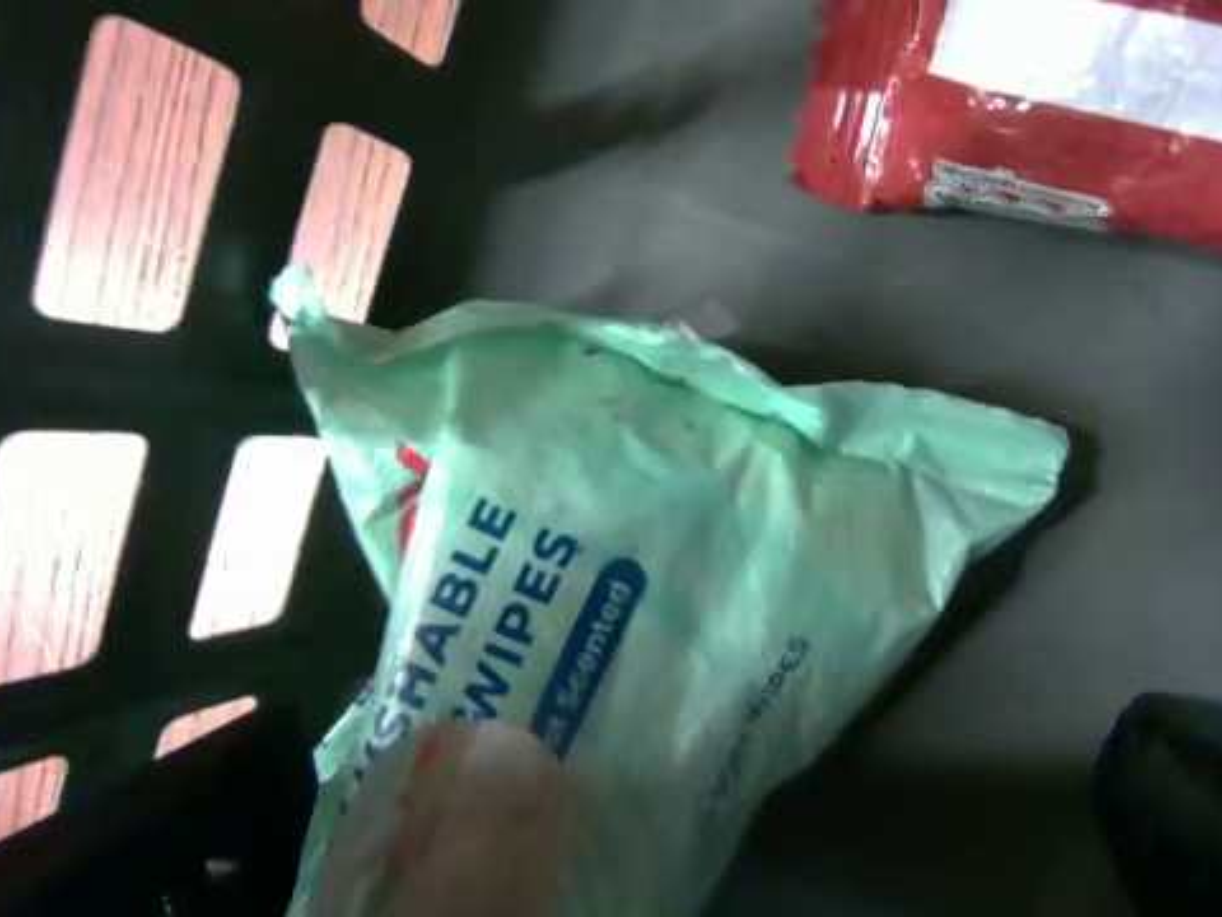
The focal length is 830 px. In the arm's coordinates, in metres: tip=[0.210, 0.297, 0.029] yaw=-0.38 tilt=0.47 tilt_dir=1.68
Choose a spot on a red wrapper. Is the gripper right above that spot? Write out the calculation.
Red wrapper: pixel (1159, 115)
Going straight down, the gripper lands at: (700, 752)
Error right in the image ≈ 0.044 m
Error up in the image ≈ 0.067 m
Image right, in the arm's axes = (cos(yaw), sin(yaw)) = (cos(-0.38), sin(-0.38)) = (0.929, -0.371)
Image up, in the arm's axes = (-sin(yaw), cos(yaw)) = (0.371, 0.929)
Move = error right · image right + error up · image up = 0.044 · (0.929, -0.371) + 0.067 · (0.371, 0.929) = (0.066, 0.046) m
Target = tip + move = (0.210, 0.297) + (0.066, 0.046) = (0.276, 0.343) m
Length of the move = √(0.066² + 0.046²) = 0.080 m
Lined up (within 0.02 m)? 0.080 ≥ 0.02, so no
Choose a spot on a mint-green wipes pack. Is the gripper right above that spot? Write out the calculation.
Mint-green wipes pack: pixel (650, 612)
Going straight down, the gripper lands at: (700, 752)
Error right in the image ≈ 0.000 m
Error up in the image ≈ 0.022 m
Image right, in the arm's axes = (cos(yaw), sin(yaw)) = (cos(-0.38), sin(-0.38)) = (0.929, -0.371)
Image up, in the arm's axes = (-sin(yaw), cos(yaw)) = (0.371, 0.929)
Move = error right · image right + error up · image up = 0.000 · (0.929, -0.371) + 0.022 · (0.371, 0.929) = (0.008, 0.020) m
Target = tip + move = (0.210, 0.297) + (0.008, 0.020) = (0.218, 0.317) m
Length of the move = √(0.008² + 0.020²) = 0.022 m
Lined up (within 0.02 m)? 0.022 ≥ 0.02, so no
